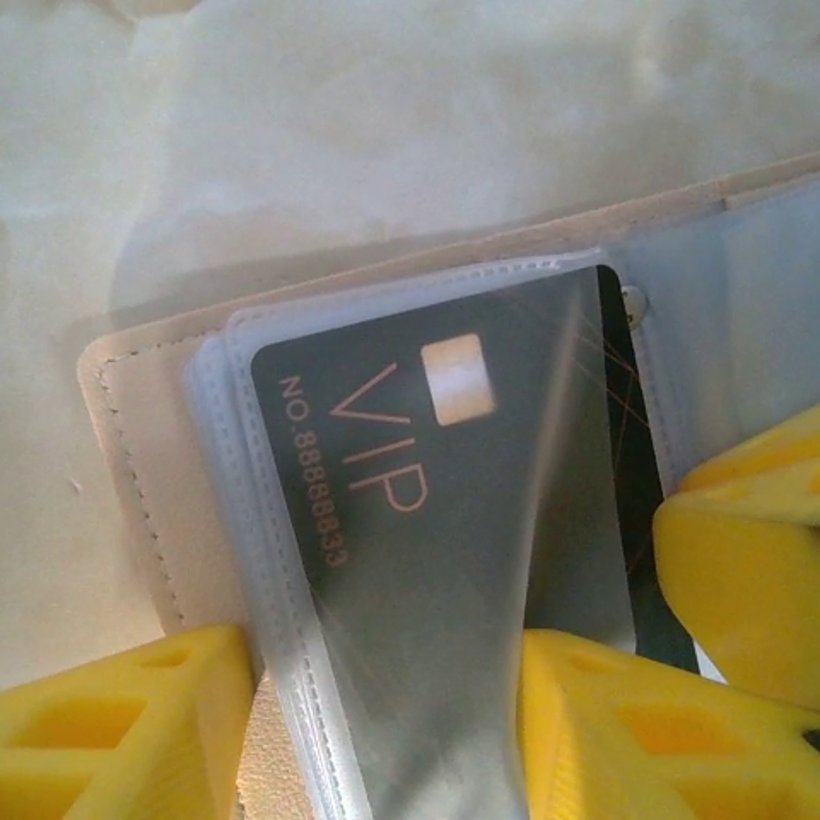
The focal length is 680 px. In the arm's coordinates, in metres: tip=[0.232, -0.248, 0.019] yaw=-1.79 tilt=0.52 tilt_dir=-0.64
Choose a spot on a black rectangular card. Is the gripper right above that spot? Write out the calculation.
Black rectangular card: pixel (402, 480)
Going straight down, the gripper lands at: (380, 661)
Offset right in the image: about 0.001 m
Offset up in the image: about 0.026 m
Image right, in the arm's axes = (cos(yaw), sin(yaw)) = (cos(-1.79), sin(-1.79)) = (-0.217, -0.976)
Image up, in the arm's axes = (-sin(yaw), cos(yaw)) = (0.976, -0.217)
Move = offset right * image right + offset up * image up = 0.001 * (-0.217, -0.976) + 0.026 * (0.976, -0.217) = (0.025, -0.007) m
Goal = tip + move = (0.232, -0.248) + (0.025, -0.007) = (0.257, -0.255) m
Distance to move = sqrt(0.025^2 + (-0.007)^2) = 0.026 m
Lined up (within 0.02 m)? 0.026 >= 0.02, so no
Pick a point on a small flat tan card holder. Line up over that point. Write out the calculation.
Small flat tan card holder: pixel (130, 460)
Going straight down, the gripper lands at: (380, 661)
Offset right in the image: about -0.035 m
Offset up in the image: about 0.027 m
Image right, in the arm's axes = (cos(yaw), sin(yaw)) = (cos(-1.79), sin(-1.79)) = (-0.217, -0.976)
Image up, in the arm's axes = (-sin(yaw), cos(yaw)) = (0.976, -0.217)
Move = offset right * image right + offset up * image up = -0.035 * (-0.217, -0.976) + 0.027 * (0.976, -0.217) = (0.034, 0.028) m
Goal = tip + move = (0.232, -0.248) + (0.034, 0.028) = (0.266, -0.220) m
Distance to move = sqrt(0.034^2 + 0.028^2) = 0.044 m
Already lined up (within 0.02 m)? 0.044 >= 0.02, so no
